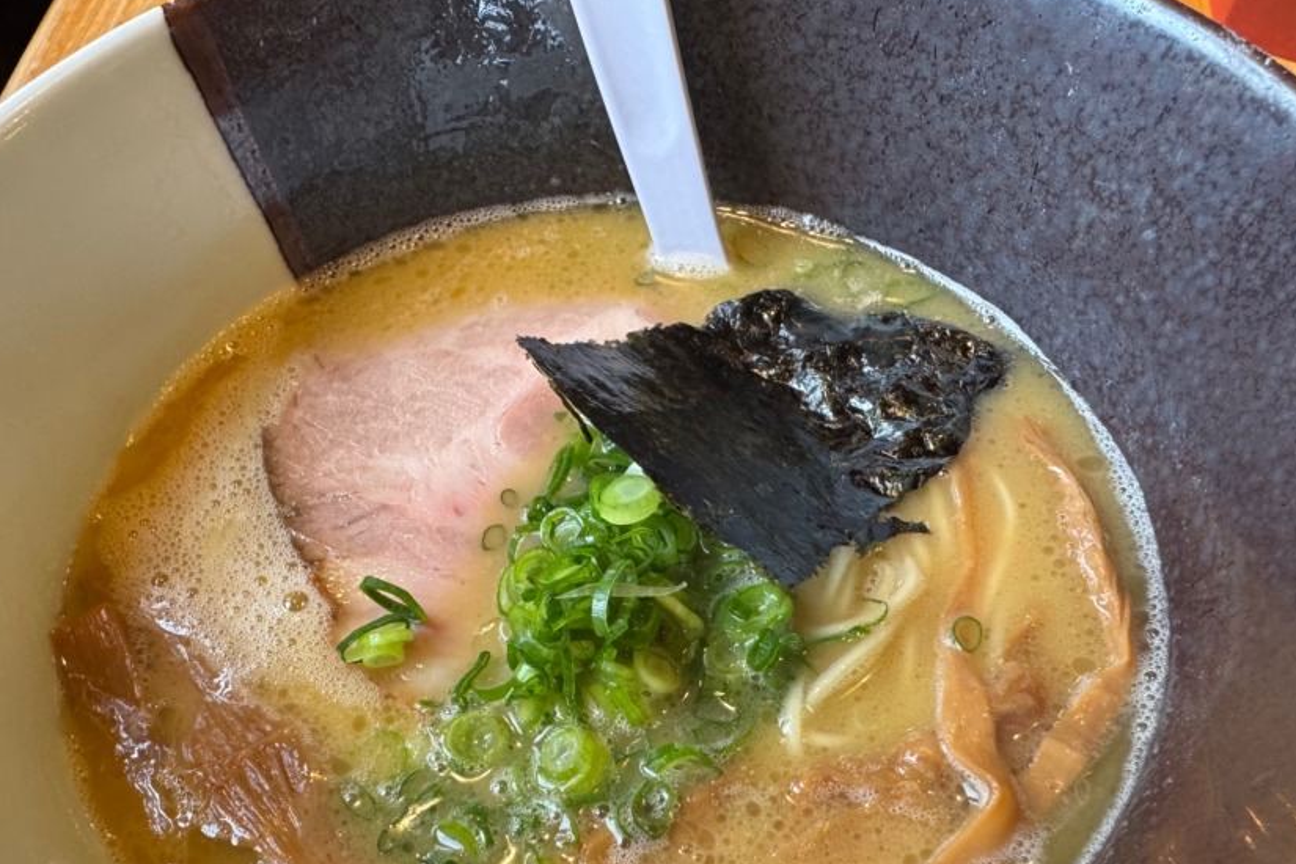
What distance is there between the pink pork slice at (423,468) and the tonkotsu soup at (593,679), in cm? Looks like 5.4 cm.
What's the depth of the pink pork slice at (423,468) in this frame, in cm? The pink pork slice at (423,468) sits about 26.6 cm away.
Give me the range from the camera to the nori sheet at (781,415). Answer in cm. About 25.6 cm from the camera.
